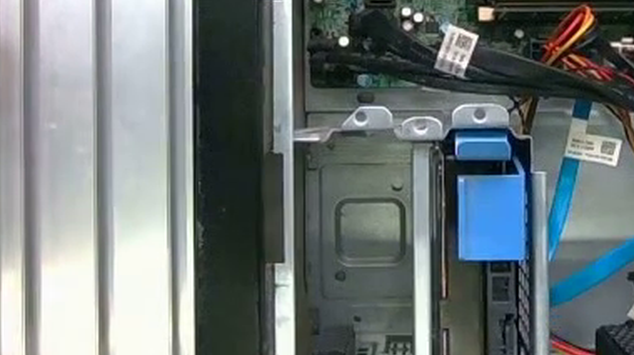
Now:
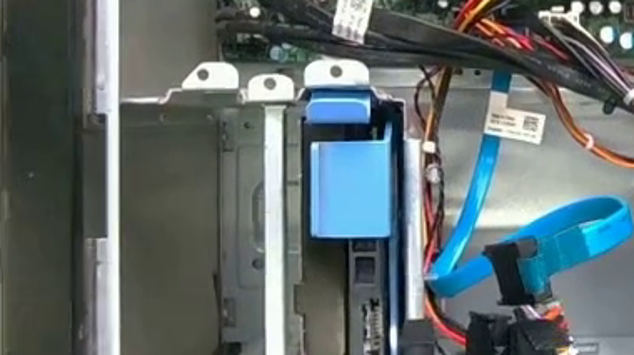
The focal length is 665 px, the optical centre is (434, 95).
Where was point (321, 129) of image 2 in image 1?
[465, 164]
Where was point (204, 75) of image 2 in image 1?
[362, 118]
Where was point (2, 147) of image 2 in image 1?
[196, 184]
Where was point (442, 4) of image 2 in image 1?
[519, 34]
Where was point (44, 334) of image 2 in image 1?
[234, 348]
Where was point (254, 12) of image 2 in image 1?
[343, 42]
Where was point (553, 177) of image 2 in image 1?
[616, 193]
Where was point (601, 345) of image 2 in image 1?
out of view
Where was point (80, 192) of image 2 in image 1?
[263, 223]
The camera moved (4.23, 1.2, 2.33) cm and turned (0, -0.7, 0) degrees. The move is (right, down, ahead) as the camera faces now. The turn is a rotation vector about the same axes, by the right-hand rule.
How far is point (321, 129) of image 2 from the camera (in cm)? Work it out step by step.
Same point in image 1: (465, 164)
Lens distortion: small
Without the rotation = (465, 164) rotated by (0, 0.7, 0) degrees = (473, 164)
Disparity in x = 473 - 321 = 152 px
Pixels from centre = 473 - 434 = 39 px
Depth = (focal length * move right - pixels from centre * move ahead) / disparity = (665 * 4.23 - 39 * 2.33) / 152 = (2812.95 - 90.87) / 152 = 2722.08 / 152 = 17.9 cm
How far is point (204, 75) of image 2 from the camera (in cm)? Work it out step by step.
Same point in image 1: (362, 118)
Lens distortion: small
Without the rotation = (362, 118) rotated by (0, 0.7, 0) degrees = (370, 118)
Disparity in x = 370 - 204 = 166 px
Pixels from centre = 370 - 434 = -64 px
Depth = (focal length * move right - pixels from centre * move ahead) / disparity = (665 * 4.23 - (-64) * 2.33) / 166 = (2812.95 - (-149.12)) / 166 = 2962.07 / 166 = 17.8 cm
